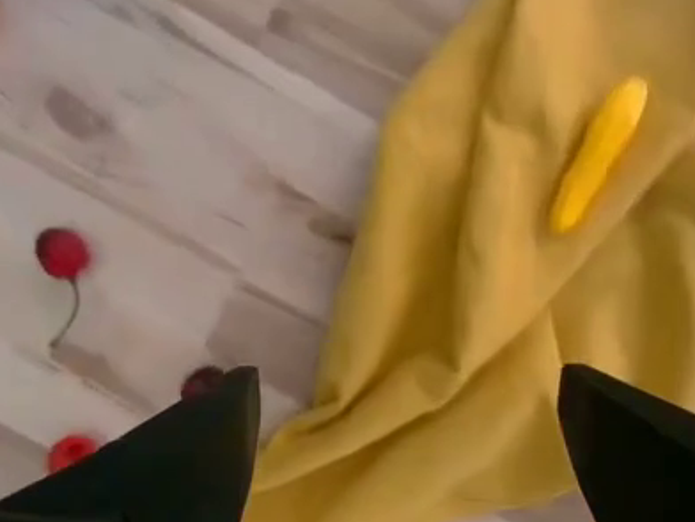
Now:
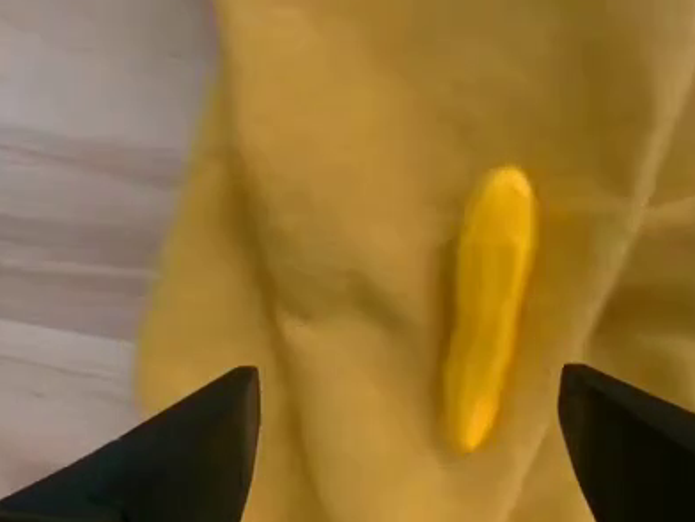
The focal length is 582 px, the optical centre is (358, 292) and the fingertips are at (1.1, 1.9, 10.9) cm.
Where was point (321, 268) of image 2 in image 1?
[522, 93]
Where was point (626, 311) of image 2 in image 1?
[658, 200]
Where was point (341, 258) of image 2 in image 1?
[536, 92]
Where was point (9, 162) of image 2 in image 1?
out of view
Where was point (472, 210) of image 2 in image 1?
[616, 93]
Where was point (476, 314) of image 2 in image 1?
[595, 147]
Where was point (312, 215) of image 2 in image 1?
[534, 62]
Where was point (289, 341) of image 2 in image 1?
[484, 130]
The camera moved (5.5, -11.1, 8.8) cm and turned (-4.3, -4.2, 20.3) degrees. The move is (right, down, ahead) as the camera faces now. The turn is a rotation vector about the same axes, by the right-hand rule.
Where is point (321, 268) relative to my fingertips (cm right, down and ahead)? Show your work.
Same point in image 1: (522, 93)
Lens distortion: small
Corrected for the turn = (522, 93) rotated by (4.3, 4.2, -20.3) degrees = (482, -16)
Shift in y = -16 − 268 = -284 px
Pixels from centre = -16 − 292 = -308 px
Depth = (focal length × move down − pixels from centre × move ahead) ÷ shift = (582 × (-11.1) − (-308) × 8.8) ÷ (-284) = (-6460.2 − (-2710.4)) ÷ (-284) = -3749.8 ÷ (-284) = 13.2 cm
Right of the camera = (x − centre x) × depth ÷ focal length = (321 − 358) × 13.2 ÷ 582 = -0.8 cm
Down from the camera = (y − centre y) × depth ÷ focal length = (268 − 292) × 13.2 ÷ 582 = -0.5 cm
From the fingertips = (right, down, depth) − fingertips = (-0.8, -0.5, 13.2) − (1.1, 1.9, 10.9) = (-1.9, -2.4, 2.3) cm
Between the fingers? no
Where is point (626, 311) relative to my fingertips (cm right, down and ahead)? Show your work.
Same point in image 1: (658, 200)
Lens distortion: small
Corrected for the turn = (658, 200) rotated by (4.3, 4.2, -20.3) degrees = (658, 38)
Shift in y = 38 − 311 = -273 px
Pixels from centre = 38 − 292 = -254 px
Depth = (focal length × move down − pixels from centre × move ahead) ÷ shift = (582 × (-11.1) − (-254) × 8.8) ÷ (-273) = (-6460.2 − (-2235.2)) ÷ (-273) = -4225 ÷ (-273) = 15.5 cm
Right of the camera = (x − centre x) × depth ÷ focal length = (626 − 358) × 15.5 ÷ 582 = 7.1 cm
Down from the camera = (y − centre y) × depth ÷ focal length = (311 − 292) × 15.5 ÷ 582 = 0.5 cm
From the fingertips = (right, down, depth) − fingertips = (7.1, 0.5, 15.5) − (1.1, 1.9, 10.9) = (6.0, -1.4, 4.6) cm
Between the fingers? no
